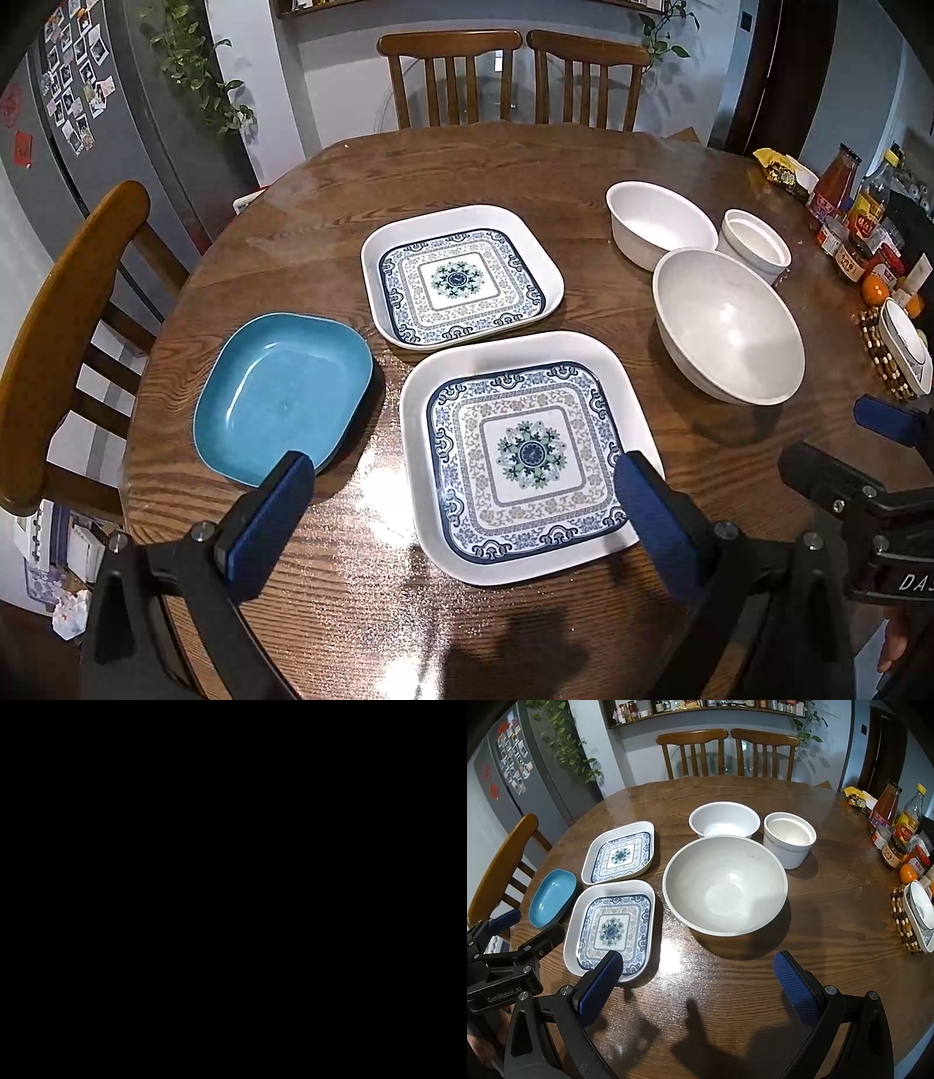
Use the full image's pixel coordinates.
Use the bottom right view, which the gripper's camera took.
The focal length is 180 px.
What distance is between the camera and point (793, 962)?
88 mm

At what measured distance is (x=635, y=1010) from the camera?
0.177 meters

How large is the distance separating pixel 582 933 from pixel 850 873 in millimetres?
478

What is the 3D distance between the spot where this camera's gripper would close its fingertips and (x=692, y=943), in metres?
0.091

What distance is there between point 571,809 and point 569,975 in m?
1.208

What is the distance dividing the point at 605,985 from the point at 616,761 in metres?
1.417

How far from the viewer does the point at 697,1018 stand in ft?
0.555

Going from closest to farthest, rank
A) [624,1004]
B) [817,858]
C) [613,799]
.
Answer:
[624,1004] < [817,858] < [613,799]

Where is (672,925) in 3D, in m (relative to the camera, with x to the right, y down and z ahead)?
(-0.035, 0.035, 0.234)

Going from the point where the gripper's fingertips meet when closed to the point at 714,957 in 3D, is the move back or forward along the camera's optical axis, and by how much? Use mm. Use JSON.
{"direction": "forward", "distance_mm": 77}

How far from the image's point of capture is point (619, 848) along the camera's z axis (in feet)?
1.070

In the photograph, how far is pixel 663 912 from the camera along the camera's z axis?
24.5 centimetres

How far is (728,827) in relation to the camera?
314mm

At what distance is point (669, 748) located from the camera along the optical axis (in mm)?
907

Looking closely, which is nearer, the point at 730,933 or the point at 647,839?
the point at 730,933

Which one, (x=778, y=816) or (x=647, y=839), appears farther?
(x=647, y=839)

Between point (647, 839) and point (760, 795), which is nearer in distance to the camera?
point (647, 839)

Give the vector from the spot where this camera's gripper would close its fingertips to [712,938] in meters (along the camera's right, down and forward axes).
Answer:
(0.016, 0.012, 0.090)

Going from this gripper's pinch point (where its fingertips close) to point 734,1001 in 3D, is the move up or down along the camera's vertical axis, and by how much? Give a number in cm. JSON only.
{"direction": "down", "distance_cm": 7.9}

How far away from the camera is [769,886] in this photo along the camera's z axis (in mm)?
210

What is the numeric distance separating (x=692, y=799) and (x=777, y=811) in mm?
214

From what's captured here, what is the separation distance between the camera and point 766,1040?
145 mm

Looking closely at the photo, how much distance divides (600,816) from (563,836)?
148mm

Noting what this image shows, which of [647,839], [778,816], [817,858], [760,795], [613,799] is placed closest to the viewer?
[778,816]

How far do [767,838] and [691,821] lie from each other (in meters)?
0.124

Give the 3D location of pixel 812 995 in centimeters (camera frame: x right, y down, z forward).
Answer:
(5.1, 4.4, 6.1)

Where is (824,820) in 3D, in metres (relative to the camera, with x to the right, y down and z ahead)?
(0.313, -0.197, 0.333)
